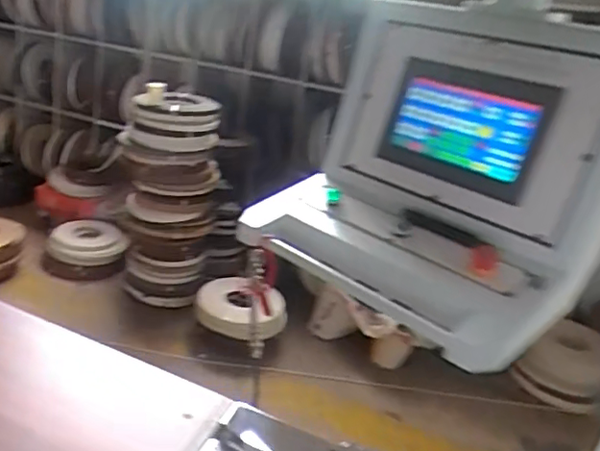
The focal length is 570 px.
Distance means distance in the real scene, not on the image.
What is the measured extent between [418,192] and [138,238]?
80.30 inches

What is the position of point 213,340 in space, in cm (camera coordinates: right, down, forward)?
(-40.4, 53.6, 265.1)

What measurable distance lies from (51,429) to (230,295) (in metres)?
1.86

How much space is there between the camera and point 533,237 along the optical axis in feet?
3.25

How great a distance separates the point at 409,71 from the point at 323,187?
27.1 cm

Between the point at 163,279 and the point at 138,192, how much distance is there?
1.489 feet

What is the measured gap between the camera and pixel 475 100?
101.9 cm

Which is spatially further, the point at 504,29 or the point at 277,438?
the point at 504,29

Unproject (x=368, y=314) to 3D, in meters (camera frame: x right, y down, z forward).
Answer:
(0.317, 0.426, 2.815)

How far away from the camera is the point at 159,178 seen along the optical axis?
8.831ft

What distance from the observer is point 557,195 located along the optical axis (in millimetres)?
956

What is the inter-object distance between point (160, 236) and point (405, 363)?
1.34m

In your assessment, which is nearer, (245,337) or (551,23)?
(551,23)

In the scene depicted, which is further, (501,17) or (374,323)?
(374,323)

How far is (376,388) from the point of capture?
2.63m

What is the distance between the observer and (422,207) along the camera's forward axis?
3.543ft

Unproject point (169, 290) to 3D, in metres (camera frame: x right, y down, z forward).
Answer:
(-0.669, 0.335, 2.882)

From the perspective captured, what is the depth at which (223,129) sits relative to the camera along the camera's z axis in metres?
2.92

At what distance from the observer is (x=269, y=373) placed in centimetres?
260.2

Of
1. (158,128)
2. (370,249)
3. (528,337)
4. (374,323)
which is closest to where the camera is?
(528,337)

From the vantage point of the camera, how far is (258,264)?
42.28 inches

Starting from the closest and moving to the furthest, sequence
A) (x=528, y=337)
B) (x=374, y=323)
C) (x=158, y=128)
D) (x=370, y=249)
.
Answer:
(x=528, y=337) < (x=370, y=249) < (x=158, y=128) < (x=374, y=323)

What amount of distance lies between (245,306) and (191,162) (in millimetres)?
734
